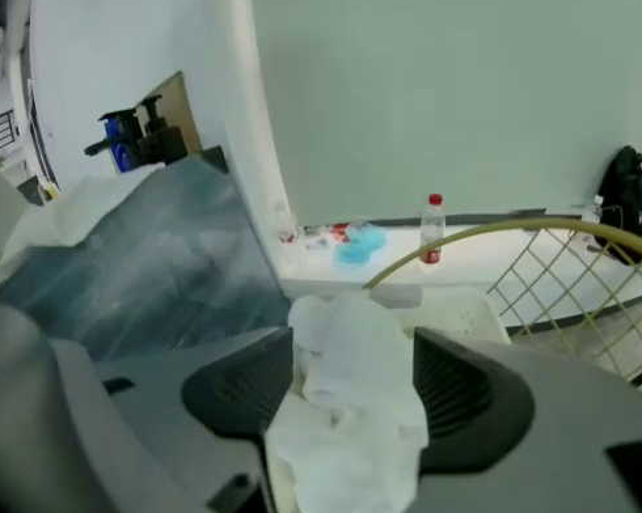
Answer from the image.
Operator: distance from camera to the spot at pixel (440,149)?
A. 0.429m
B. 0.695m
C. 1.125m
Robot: A. 0.429m
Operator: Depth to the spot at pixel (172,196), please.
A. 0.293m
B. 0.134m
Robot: A. 0.293m
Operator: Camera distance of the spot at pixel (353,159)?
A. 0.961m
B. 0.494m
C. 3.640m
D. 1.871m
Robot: B. 0.494m
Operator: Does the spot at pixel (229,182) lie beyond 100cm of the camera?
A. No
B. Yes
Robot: A. No
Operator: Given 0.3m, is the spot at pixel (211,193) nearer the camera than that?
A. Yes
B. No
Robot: B. No
